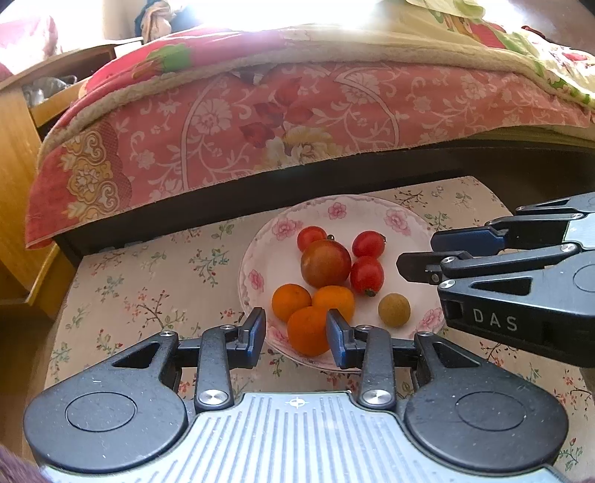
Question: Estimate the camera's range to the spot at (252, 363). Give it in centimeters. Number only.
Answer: 10

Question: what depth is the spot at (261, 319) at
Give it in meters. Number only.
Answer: 0.13

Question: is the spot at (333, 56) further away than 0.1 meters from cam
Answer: Yes.

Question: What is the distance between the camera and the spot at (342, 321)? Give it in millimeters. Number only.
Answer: 128

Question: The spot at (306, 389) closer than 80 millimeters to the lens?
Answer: No.

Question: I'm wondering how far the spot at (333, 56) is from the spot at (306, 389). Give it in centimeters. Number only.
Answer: 32

